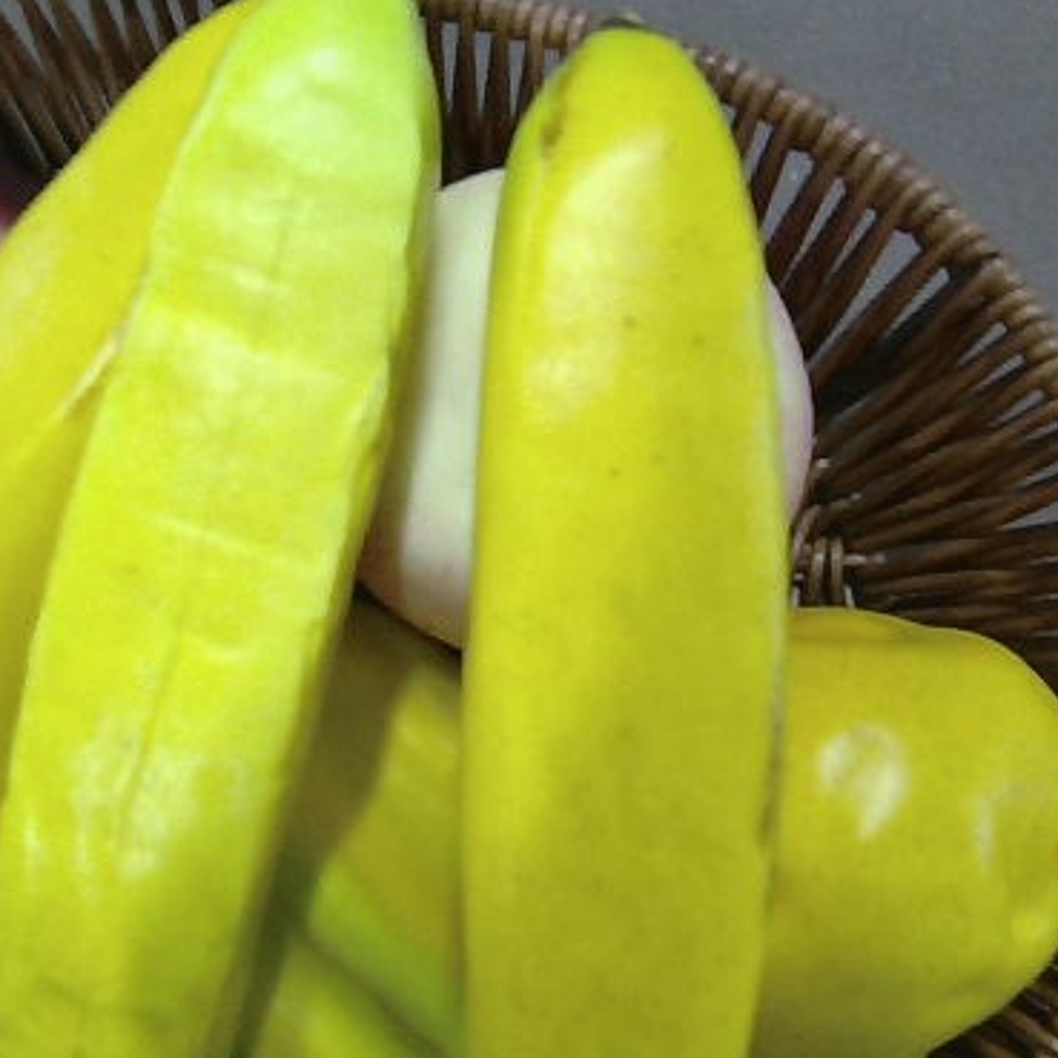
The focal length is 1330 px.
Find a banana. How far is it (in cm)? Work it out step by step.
Pixel: (632, 531)
Endpoints: (465, 661), (782, 680)
Size in pixels = √((782 − 465)² + (680 − 661)²) = 318 px
Physical size ≈ 3.6 cm
Depth = focal length × physical size ÷ size in pixels = 1330 × 3.6 ÷ 318 = 15.1 cm
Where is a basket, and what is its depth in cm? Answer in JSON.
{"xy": [967, 494], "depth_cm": 22.8}
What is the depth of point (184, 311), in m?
0.16
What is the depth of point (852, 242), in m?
0.22
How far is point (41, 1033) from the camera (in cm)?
16.3
